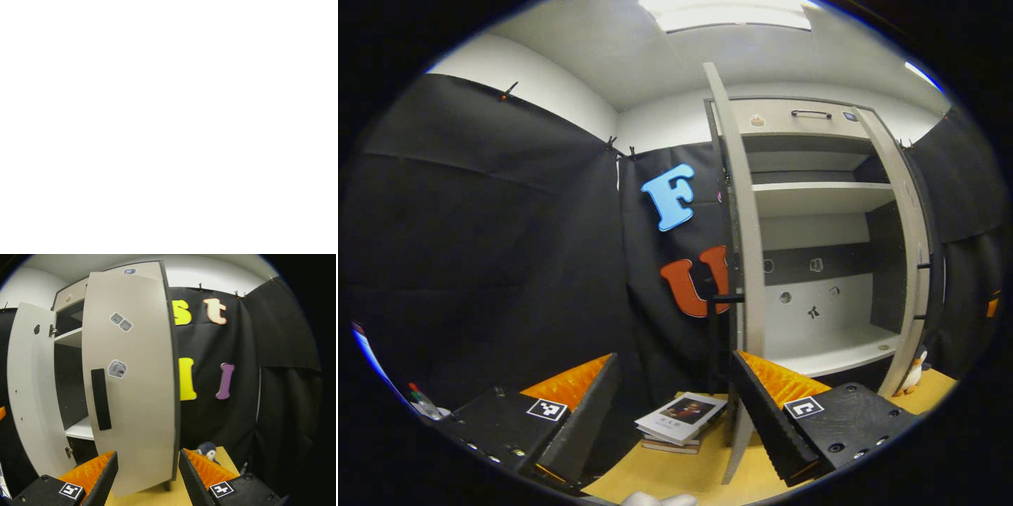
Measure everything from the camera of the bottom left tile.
### Guess how far the spot at pixel (100, 494) is from the lens. In centimetres, please. Return JSON.
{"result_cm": 6}

### How much farther than the spot at pixel (95, 423) is the spot at pixel (75, 406) from the camera? In centimetres, please. Return JSON.
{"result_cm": 31}

### Which is nearer in depth, the spot at pixel (183, 373) or the spot at pixel (175, 491)? Return JSON.
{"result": "spot at pixel (175, 491)"}

### How far away from the viewer does the spot at pixel (233, 354) sit? In centimetres, please. Return JSON.
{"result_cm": 94}

### Depth of the spot at pixel (208, 360) from the viewer? In centimetres, please. Return JSON.
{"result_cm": 93}

### how far the spot at pixel (75, 406) from the spot at pixel (100, 494)
In centimetres, please. Return JSON.
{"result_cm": 66}

